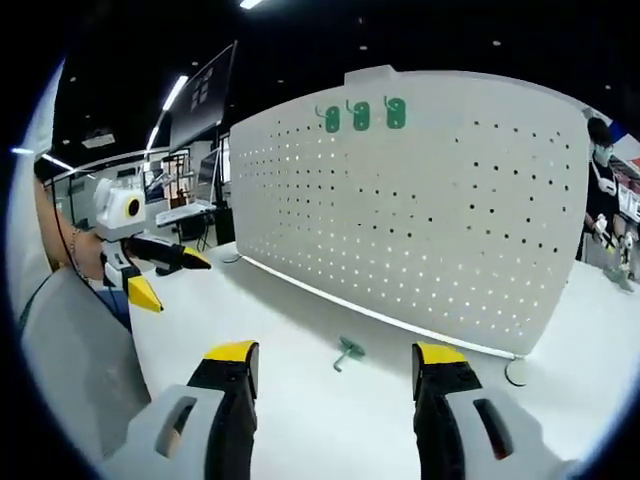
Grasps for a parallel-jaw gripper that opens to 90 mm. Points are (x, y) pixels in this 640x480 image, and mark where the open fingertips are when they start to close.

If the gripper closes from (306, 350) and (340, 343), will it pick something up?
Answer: No

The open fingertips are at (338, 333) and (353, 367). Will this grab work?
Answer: Yes

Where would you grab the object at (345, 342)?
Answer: [[319, 358], [368, 343]]

